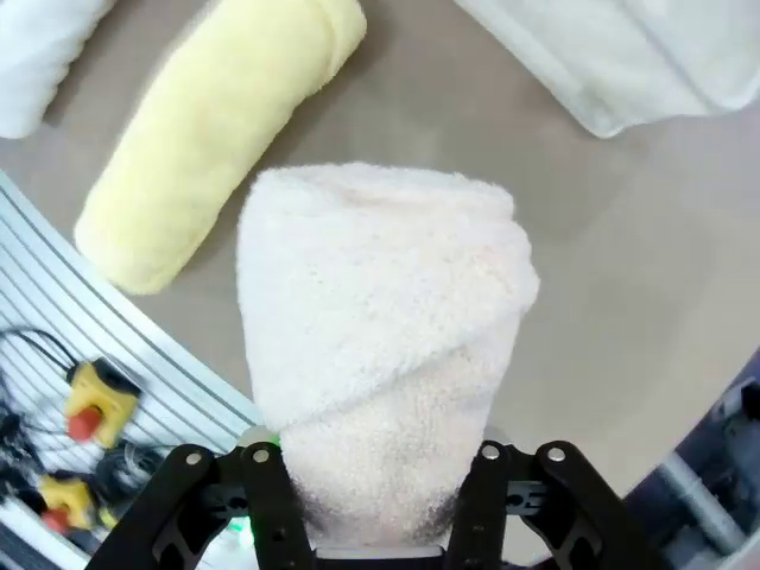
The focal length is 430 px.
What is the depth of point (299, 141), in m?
0.26
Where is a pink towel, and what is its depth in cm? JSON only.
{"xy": [380, 344], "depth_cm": 8.5}
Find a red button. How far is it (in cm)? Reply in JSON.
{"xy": [89, 410], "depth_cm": 39.8}
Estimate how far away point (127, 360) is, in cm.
45.8
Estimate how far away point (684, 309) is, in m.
0.31
